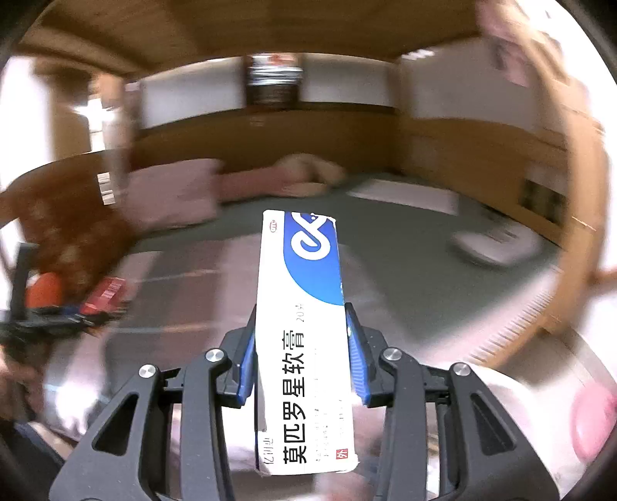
### Estimate how far from the lens the surface at (350, 142) is. (in centimeters)
151.4 centimeters

### Who's farther from the camera here, the surface at (372, 219) or the surface at (354, 70)?
The surface at (354, 70)

### Say the depth of the surface at (426, 347). (in centimeters)
35.5 centimeters

